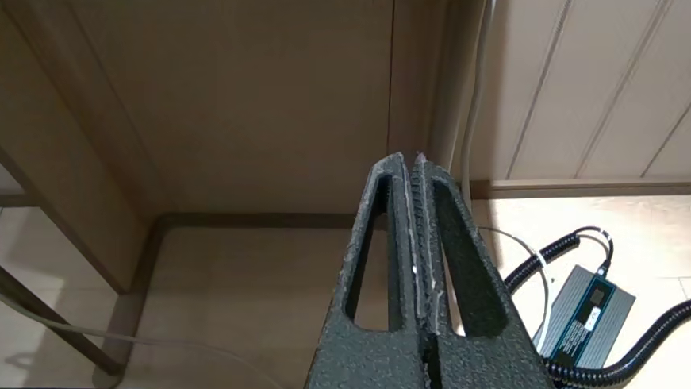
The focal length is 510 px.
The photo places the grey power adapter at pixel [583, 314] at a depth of seventy-nine centimetres.
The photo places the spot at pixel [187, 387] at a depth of eighty-two centimetres.
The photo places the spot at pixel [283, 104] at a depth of seventy-six centimetres.
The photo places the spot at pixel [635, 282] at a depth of ninety centimetres.
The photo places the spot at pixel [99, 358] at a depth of eighty centimetres.
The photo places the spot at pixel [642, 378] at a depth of eighty-one centimetres.
